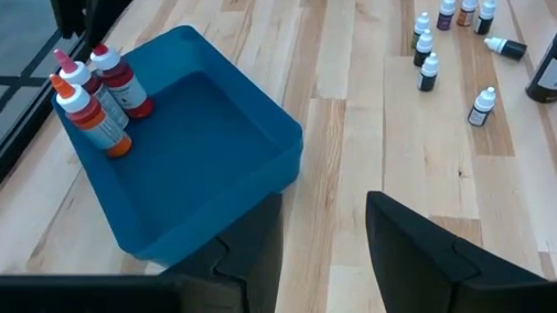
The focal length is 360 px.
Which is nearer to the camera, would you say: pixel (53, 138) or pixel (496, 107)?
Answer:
pixel (496, 107)
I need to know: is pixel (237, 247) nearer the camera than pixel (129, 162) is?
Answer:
yes
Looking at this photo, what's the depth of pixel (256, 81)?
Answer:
475 millimeters
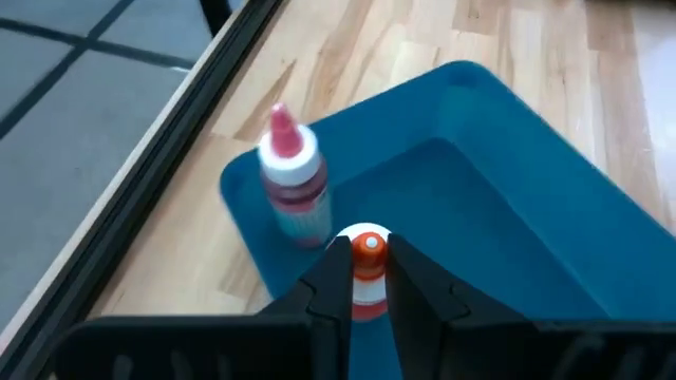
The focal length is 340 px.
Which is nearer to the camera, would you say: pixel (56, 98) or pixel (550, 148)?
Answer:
pixel (550, 148)
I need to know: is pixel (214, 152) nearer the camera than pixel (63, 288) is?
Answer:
no
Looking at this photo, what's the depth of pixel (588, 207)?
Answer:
195 millimeters
